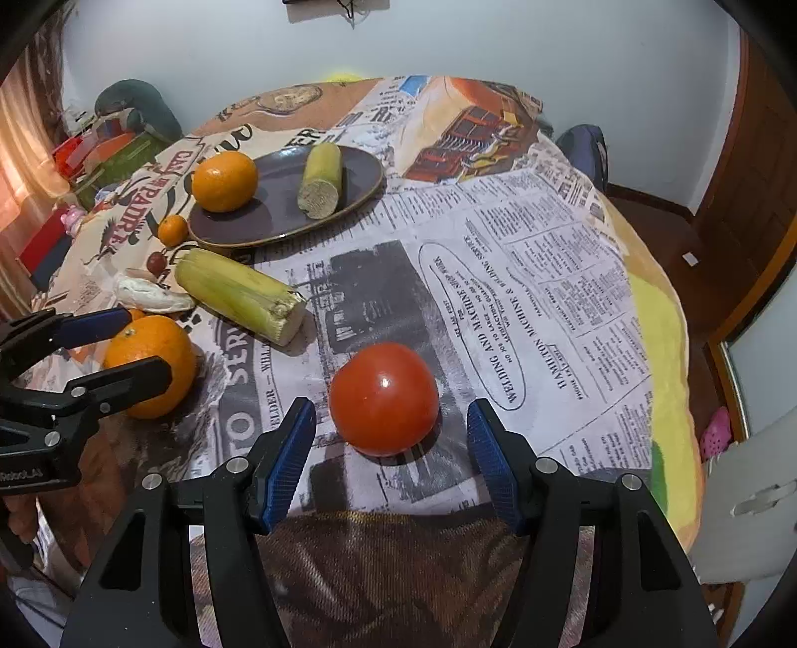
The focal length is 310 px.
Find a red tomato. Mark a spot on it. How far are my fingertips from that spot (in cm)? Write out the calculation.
Where the fingertips would meet: pixel (391, 415), depth ≈ 12.9 cm
Red tomato: pixel (383, 395), depth ≈ 11.7 cm
Ahead = object depth − fingertip depth = 11.7 − 12.9 = -1.2 cm
Right of the fingertips ≈ -0.3 cm
Down from the fingertips ≈ -1.2 cm
Distance = √(ahead² + right² + down²) = √((-1.2)² + (-0.3)² + (-1.2)²) = 1.7 cm
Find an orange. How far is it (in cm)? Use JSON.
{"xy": [225, 181], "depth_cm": 22.7}
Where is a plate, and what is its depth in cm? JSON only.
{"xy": [272, 217], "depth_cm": 24.9}
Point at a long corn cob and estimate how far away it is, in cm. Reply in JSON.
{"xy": [258, 302], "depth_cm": 15.5}
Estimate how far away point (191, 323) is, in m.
0.188
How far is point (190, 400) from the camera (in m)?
0.150
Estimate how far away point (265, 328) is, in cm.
15.5
